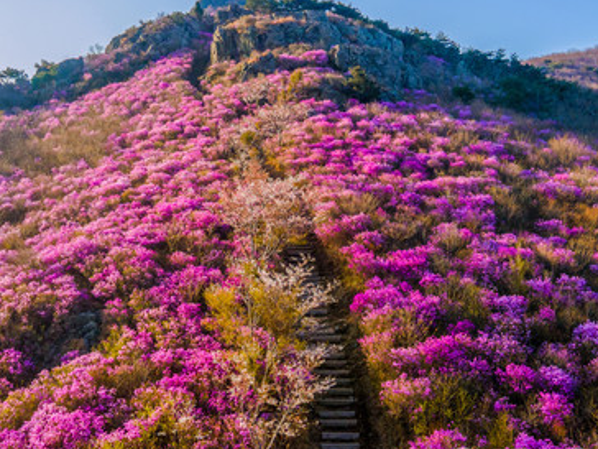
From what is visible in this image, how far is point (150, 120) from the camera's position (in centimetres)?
2787

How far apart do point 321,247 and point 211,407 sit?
7523 mm

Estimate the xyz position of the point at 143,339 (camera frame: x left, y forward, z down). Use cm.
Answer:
(398, 1054, 293)

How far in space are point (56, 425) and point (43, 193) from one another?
589 inches

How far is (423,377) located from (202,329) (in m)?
5.77

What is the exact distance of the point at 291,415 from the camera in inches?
314

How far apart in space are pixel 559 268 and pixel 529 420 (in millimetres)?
6502

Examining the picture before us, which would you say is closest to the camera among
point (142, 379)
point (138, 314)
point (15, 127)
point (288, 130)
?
point (142, 379)

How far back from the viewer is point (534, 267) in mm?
12183

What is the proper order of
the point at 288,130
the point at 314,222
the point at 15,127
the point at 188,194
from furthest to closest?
the point at 15,127
the point at 288,130
the point at 188,194
the point at 314,222

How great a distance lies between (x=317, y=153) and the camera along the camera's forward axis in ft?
68.5

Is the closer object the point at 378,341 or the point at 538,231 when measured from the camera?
the point at 378,341

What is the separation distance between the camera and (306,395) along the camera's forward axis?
26.0ft

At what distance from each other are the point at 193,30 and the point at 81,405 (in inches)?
1762

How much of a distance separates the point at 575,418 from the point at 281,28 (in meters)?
38.5

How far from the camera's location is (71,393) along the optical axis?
9047 mm

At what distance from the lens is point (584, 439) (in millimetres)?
7098

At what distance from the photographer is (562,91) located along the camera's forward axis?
3989 cm

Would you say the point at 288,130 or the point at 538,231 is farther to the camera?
the point at 288,130

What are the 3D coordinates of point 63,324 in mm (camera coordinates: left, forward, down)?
(6656, 11602, 2813)

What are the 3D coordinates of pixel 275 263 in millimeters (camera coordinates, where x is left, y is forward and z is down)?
(803, 13790, 1301)

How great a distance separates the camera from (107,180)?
20055 mm

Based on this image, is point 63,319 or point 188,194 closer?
point 63,319
